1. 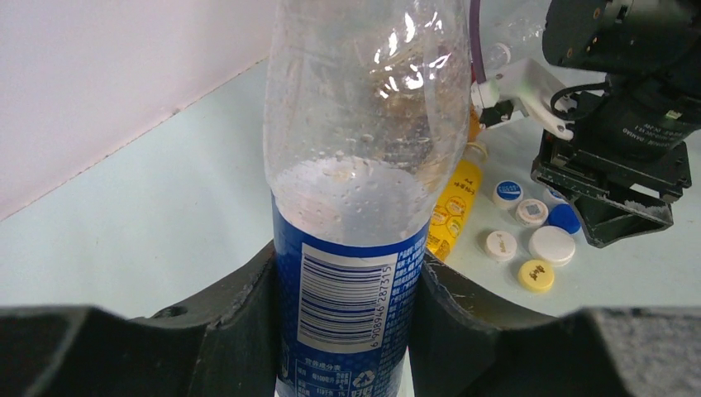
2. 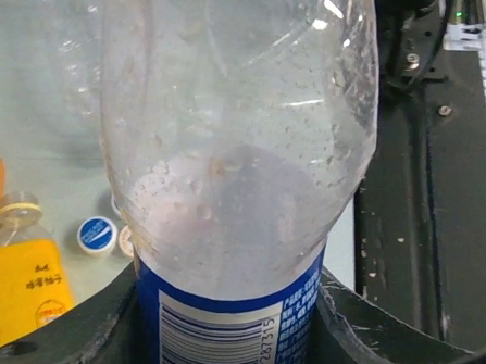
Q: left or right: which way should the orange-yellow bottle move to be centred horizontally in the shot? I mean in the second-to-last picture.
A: left
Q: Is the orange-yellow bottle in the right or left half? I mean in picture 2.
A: left
